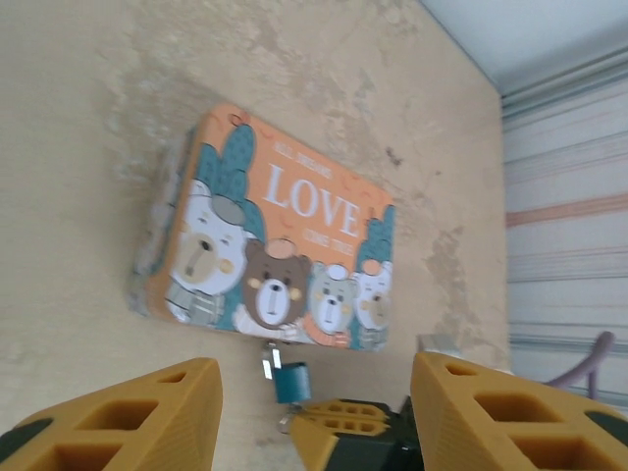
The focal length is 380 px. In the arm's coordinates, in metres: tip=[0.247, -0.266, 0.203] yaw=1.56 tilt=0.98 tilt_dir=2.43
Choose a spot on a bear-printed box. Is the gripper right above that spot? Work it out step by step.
Bear-printed box: pixel (267, 242)
Spot straight below the gripper: (96, 341)
Error right in the picture ~ 0.067 m
Error up in the picture ~ 0.059 m
Picture right, in the arm's axes = (cos(yaw), sin(yaw)) = (cos(1.56), sin(1.56)) = (0.011, 1.000)
Picture up, in the arm's axes = (-sin(yaw), cos(yaw)) = (-1.000, 0.011)
Move = error right * picture right + error up * picture up = 0.067 * (0.011, 1.000) + 0.059 * (-1.000, 0.011) = (-0.058, 0.068) m
Goal = tip + move = (0.247, -0.266) + (-0.058, 0.068) = (0.189, -0.198) m
Length of the move = sqrt((-0.058)**2 + 0.068**2) = 0.089 m
Lined up (within 0.02 m)? 0.089 >= 0.02, so no
